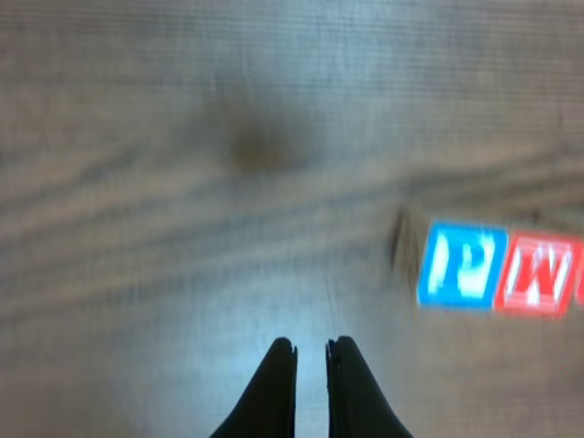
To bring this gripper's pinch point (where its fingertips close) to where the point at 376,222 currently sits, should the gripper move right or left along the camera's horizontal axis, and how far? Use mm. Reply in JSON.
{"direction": "right", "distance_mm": 33}

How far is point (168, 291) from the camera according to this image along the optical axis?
6.63 inches

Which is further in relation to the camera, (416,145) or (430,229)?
(416,145)

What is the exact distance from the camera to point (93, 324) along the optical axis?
0.170 m

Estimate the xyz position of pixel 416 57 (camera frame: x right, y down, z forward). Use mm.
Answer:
(49, -63, 152)

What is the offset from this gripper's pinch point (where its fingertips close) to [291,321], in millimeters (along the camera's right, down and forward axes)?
(-3, 11, 80)

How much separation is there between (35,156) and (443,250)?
0.156 metres

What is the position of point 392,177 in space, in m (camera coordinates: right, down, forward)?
(0.041, -0.017, 0.162)

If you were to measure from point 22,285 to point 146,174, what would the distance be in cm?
7.0

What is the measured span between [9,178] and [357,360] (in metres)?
0.150

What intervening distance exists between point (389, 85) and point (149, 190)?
103 millimetres

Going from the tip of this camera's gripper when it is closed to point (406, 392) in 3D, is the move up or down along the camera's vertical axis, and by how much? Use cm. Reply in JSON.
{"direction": "down", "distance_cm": 4.9}

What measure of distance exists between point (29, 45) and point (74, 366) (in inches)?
5.12

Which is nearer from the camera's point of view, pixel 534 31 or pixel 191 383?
pixel 534 31

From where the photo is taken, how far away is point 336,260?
169 mm

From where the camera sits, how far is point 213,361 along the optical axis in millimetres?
177

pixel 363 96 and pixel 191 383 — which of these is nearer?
pixel 363 96

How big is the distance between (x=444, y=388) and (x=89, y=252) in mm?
172

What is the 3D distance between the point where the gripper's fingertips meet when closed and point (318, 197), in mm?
80

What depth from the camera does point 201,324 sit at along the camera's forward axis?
173 millimetres

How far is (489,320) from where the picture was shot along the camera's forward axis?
0.180 m

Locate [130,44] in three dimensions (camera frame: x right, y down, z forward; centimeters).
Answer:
(-5.9, -6.4, 14.6)

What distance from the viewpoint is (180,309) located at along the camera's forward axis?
0.171 meters

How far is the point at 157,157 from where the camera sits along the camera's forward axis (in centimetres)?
15.6

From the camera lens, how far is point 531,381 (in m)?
0.188
